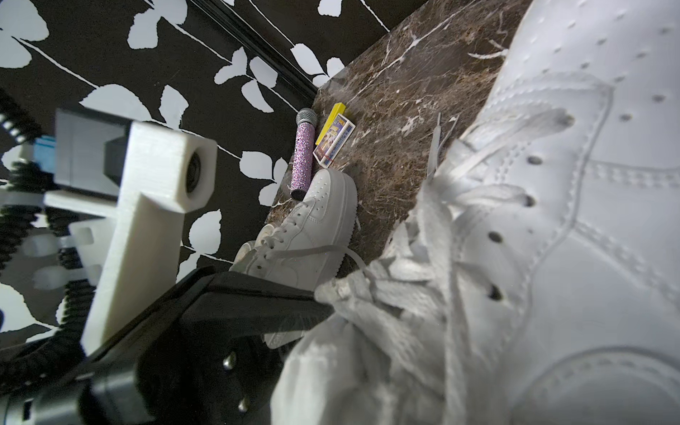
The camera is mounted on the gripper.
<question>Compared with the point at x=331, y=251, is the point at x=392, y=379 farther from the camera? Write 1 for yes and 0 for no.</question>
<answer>0</answer>
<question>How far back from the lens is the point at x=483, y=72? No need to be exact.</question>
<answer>Roughly 254 mm.</answer>
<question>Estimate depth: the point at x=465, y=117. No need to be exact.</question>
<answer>Roughly 250 mm.</answer>
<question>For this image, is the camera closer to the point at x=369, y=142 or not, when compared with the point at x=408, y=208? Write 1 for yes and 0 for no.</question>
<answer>0</answer>
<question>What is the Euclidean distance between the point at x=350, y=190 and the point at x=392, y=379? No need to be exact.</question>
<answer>Roughly 280 mm.</answer>
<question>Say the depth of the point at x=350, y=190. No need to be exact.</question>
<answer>Roughly 332 mm.</answer>
